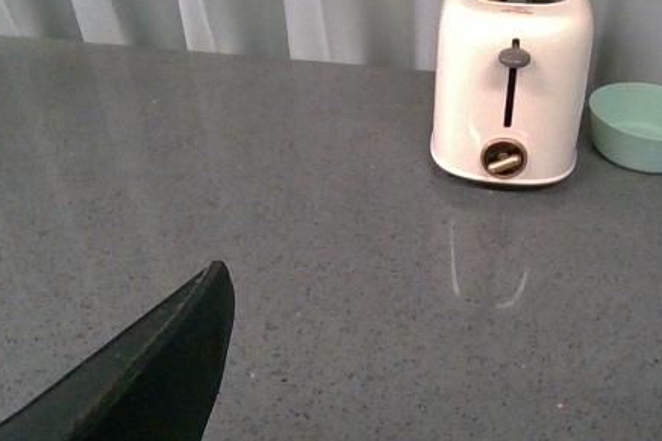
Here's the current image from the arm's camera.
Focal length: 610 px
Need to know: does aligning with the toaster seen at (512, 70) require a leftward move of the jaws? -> no
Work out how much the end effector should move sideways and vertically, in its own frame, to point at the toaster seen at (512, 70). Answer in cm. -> Go 6.8 centimetres to the right and 10.6 centimetres down.
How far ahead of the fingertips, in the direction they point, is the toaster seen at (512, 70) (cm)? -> It's 36.5 centimetres.
